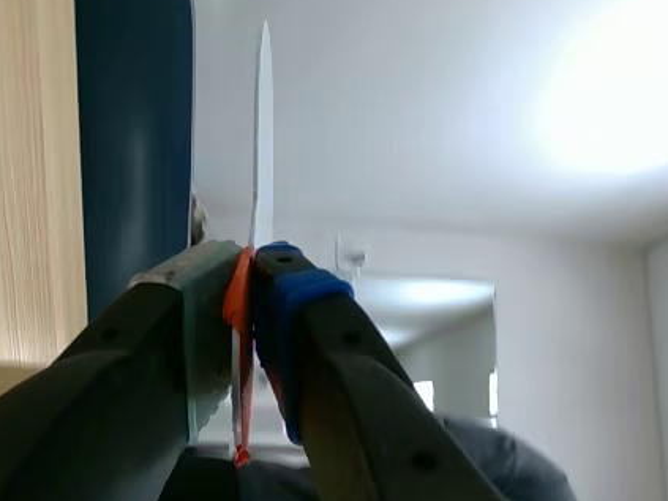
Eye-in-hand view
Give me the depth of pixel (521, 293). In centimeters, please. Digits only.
278
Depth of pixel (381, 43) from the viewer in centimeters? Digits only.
156
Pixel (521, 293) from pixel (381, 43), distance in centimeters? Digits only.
158
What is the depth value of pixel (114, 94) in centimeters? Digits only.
51
